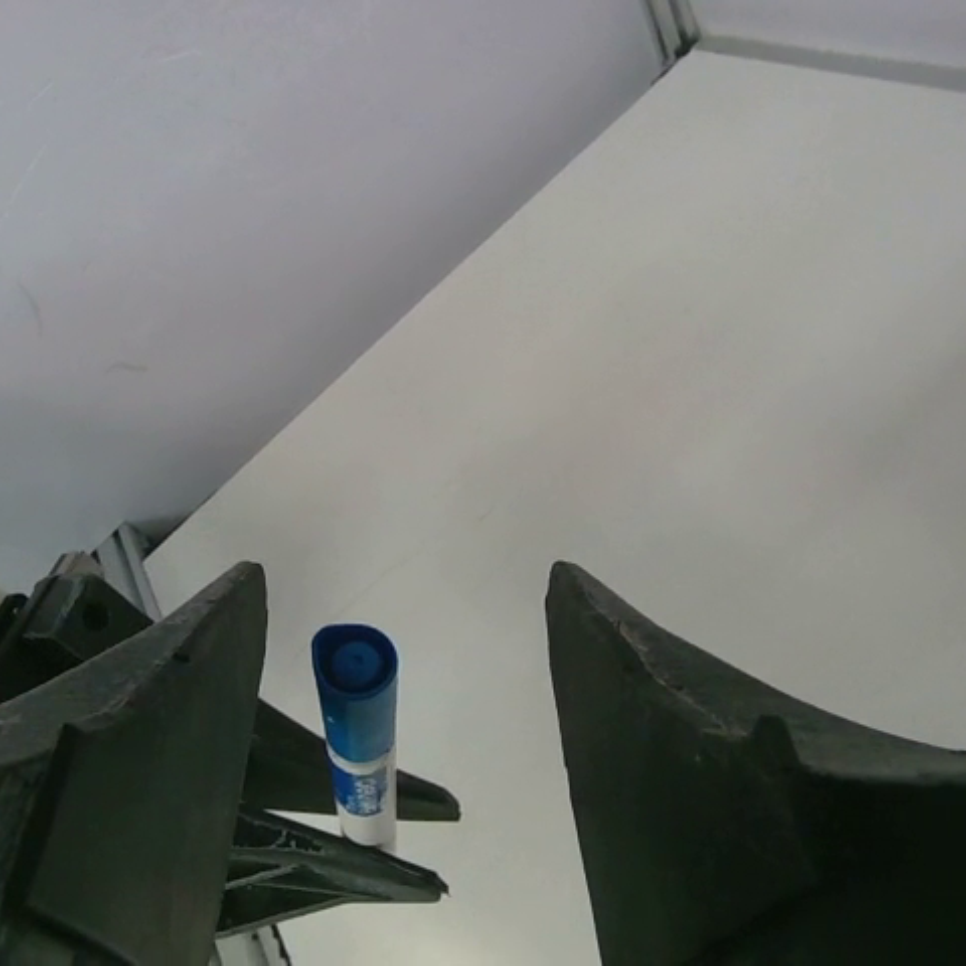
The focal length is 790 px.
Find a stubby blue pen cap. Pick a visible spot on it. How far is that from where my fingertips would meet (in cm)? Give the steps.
Where the fingertips would meet: pixel (405, 572), depth ≈ 14.9 cm
Stubby blue pen cap: pixel (357, 663), depth ≈ 14.6 cm
Forward = object depth - fingertip depth = 14.6 - 14.9 = -0.3 cm
Right of the fingertips ≈ -0.9 cm
Down from the fingertips ≈ 1.7 cm
Total distance = √(forward² + right² + down²) = √((-0.3)² + (-0.9)² + 1.7²) = 1.9 cm
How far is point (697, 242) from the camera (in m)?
0.593
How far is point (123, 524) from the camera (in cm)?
79.1
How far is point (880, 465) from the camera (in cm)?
42.9
